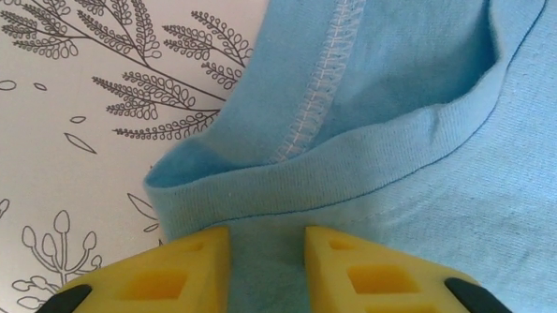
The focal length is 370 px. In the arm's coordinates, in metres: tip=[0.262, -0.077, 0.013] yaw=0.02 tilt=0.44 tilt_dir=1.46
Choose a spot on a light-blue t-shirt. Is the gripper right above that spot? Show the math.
Light-blue t-shirt: at (387, 118)
Spot straight below the gripper: (267, 241)
Gap right in the picture ≈ 0.032 m
Gap up in the picture ≈ 0.031 m
Picture right, in the arm's axes = (cos(yaw), sin(yaw)) = (cos(0.02), sin(0.02)) = (1.000, 0.020)
Picture up, in the arm's axes = (-sin(yaw), cos(yaw)) = (-0.020, 1.000)
Move = gap right · picture right + gap up · picture up = 0.032 · (1.000, 0.020) + 0.031 · (-0.020, 1.000) = (0.031, 0.032) m
Goal = tip + move = (0.262, -0.077) + (0.031, 0.032) = (0.293, -0.045) m
Distance to move = √(0.031² + 0.032²) = 0.045 m
Lined up (within 0.02 m)? 0.045 ≥ 0.02, so no
